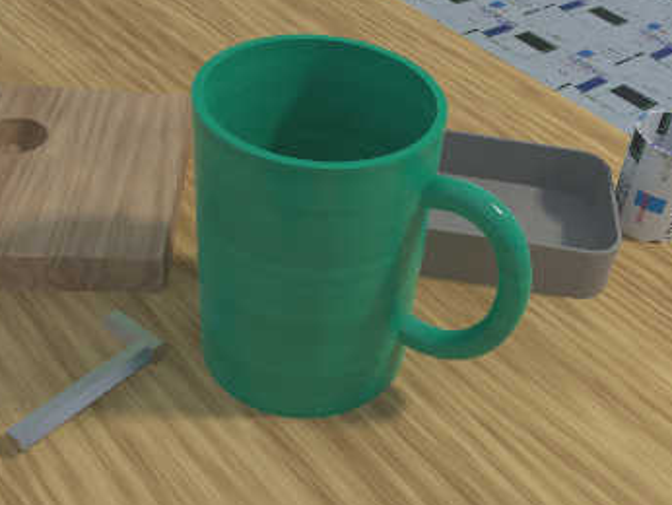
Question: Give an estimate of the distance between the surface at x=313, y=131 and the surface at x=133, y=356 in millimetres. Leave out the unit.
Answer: 95

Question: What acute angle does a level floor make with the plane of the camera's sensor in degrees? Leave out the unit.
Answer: 49

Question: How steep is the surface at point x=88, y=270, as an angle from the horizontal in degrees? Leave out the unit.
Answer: 90

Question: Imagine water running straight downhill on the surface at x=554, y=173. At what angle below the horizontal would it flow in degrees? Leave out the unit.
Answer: 90

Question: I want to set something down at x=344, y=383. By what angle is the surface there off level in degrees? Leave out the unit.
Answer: 90

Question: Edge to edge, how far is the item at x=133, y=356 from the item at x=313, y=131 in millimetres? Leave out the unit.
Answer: 10

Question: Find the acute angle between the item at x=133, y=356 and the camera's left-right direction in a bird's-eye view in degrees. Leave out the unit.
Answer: 51

